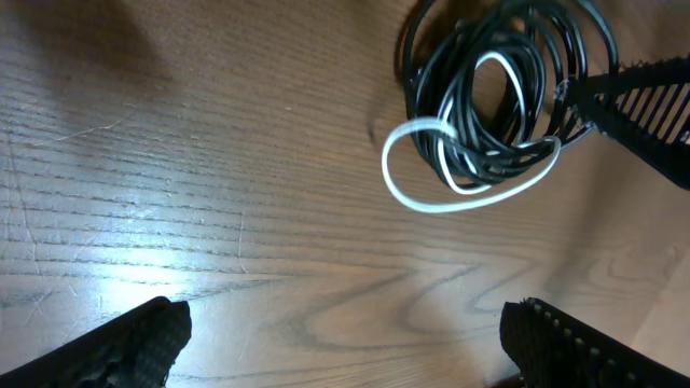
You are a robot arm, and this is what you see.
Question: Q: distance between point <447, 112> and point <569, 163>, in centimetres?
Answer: 21.2

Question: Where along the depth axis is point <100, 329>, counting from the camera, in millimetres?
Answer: 72

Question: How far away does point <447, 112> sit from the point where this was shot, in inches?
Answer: 7.5

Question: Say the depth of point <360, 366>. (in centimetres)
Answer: 28.5

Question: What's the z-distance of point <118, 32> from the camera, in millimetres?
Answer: 126

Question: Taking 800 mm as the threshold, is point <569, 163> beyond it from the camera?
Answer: no

